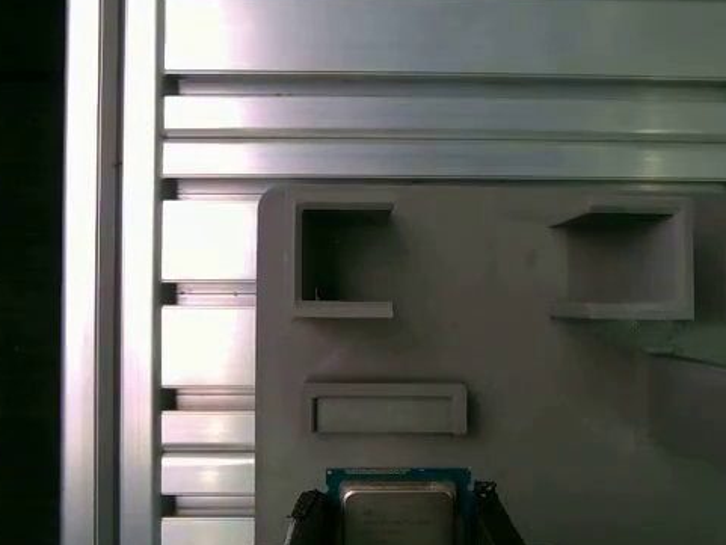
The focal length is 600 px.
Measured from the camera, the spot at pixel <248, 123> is 9.0 in away.
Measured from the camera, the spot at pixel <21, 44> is 43.0 in away.
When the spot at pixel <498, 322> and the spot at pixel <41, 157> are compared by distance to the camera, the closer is the spot at pixel <498, 322>.
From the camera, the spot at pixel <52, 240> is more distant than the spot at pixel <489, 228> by 33.8 in.
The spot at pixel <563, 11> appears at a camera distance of 9.2 in.
